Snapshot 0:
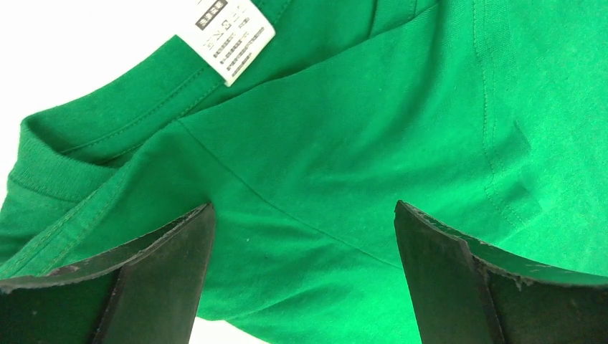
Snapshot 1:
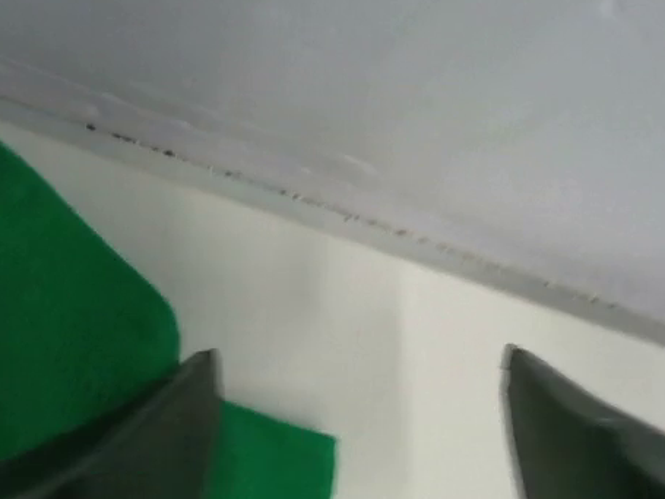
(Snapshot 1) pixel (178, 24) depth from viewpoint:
126 millimeters
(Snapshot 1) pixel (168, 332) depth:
158 millimeters
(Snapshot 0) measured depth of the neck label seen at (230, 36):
124 millimeters
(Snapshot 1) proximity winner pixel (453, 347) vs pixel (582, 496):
pixel (582, 496)
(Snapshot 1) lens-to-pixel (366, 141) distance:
161 millimeters
